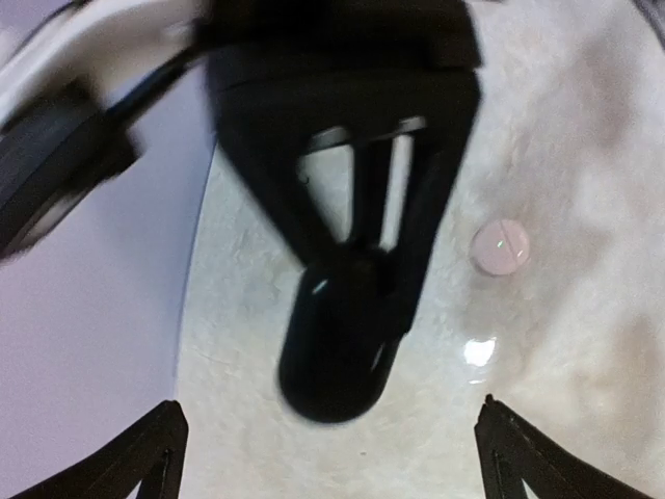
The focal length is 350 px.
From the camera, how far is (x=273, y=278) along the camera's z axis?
0.442 meters

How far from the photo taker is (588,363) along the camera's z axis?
0.224 metres

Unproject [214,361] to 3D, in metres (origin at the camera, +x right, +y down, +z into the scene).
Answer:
(-0.163, 0.164, 0.465)

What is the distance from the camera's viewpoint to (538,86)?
30.7 centimetres

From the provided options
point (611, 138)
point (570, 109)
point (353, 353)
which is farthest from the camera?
point (570, 109)

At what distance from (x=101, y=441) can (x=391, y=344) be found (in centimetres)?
53.1

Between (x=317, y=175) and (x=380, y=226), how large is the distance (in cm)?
33.2

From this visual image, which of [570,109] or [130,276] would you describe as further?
[130,276]

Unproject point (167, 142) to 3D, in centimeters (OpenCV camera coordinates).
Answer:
(-28.6, -18.1, 56.5)

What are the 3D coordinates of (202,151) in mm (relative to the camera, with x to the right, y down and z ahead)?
(-243, -178, 629)

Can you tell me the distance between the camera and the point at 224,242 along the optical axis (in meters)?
0.520

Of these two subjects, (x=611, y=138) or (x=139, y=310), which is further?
(x=139, y=310)

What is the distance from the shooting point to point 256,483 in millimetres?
367

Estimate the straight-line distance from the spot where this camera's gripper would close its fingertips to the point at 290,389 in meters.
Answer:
0.023

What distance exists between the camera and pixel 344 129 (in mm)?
76

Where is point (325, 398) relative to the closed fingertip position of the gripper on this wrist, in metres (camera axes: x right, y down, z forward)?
(-0.002, -0.001, 0.018)

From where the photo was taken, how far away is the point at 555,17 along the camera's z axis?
30.9 centimetres

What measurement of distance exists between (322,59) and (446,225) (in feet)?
0.949

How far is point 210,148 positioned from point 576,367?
666mm

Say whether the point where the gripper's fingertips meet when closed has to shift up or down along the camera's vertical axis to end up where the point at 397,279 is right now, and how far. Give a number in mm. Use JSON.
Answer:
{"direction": "up", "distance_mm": 42}

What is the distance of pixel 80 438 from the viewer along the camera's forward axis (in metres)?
0.372

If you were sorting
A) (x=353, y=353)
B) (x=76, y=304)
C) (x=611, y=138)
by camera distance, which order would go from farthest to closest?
(x=76, y=304) > (x=611, y=138) > (x=353, y=353)

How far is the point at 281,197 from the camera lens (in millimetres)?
79

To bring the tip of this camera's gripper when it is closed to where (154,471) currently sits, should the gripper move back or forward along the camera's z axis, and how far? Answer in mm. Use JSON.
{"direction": "back", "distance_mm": 18}

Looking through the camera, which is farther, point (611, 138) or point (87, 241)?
point (87, 241)

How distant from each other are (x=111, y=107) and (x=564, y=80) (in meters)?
0.401

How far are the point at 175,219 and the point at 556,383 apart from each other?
585 millimetres
